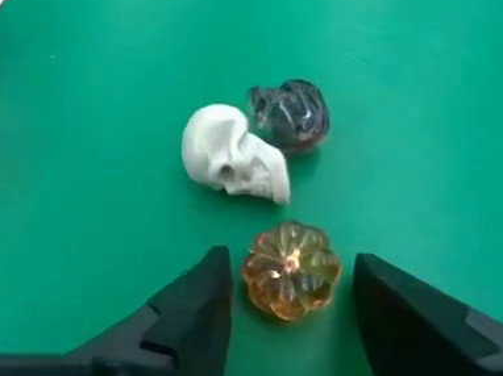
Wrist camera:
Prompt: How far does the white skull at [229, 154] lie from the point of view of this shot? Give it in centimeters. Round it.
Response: 11 centimeters.

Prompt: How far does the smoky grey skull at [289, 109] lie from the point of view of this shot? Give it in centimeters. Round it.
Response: 12 centimeters.

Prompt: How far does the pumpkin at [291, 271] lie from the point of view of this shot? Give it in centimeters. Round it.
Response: 10 centimeters.

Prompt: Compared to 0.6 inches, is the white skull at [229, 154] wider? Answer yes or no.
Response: Yes.

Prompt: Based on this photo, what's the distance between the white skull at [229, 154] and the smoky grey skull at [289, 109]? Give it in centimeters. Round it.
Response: 2 centimeters.

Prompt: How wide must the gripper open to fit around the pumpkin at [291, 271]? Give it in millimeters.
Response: 24 millimeters.

